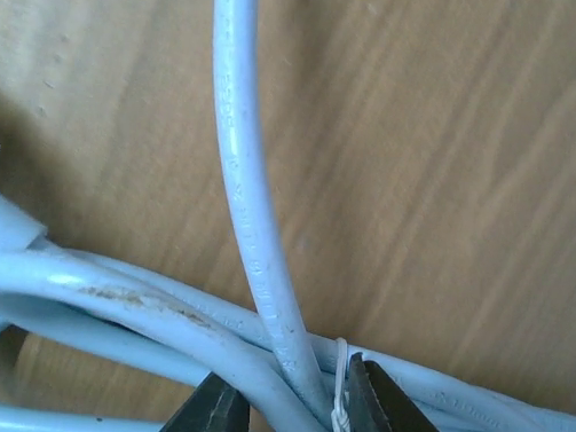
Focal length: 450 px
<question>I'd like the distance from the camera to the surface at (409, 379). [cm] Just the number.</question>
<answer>9.9</answer>
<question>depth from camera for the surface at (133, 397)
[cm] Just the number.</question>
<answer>11.0</answer>
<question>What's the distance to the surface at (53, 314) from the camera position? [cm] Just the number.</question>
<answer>9.3</answer>
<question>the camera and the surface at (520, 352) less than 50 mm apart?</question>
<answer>No.</answer>
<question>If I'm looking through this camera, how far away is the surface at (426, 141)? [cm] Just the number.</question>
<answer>10.4</answer>
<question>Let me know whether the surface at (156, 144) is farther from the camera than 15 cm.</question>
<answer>No.</answer>
